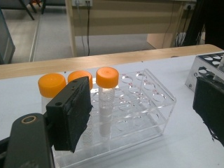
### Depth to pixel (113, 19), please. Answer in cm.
Approximately 146.2 cm.

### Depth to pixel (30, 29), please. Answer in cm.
Approximately 251.3 cm.

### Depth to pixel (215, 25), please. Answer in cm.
Approximately 118.7 cm.

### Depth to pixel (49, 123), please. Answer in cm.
Approximately 7.0 cm.

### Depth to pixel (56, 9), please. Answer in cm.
Approximately 373.8 cm.

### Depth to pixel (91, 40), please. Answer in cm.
Approximately 227.5 cm.

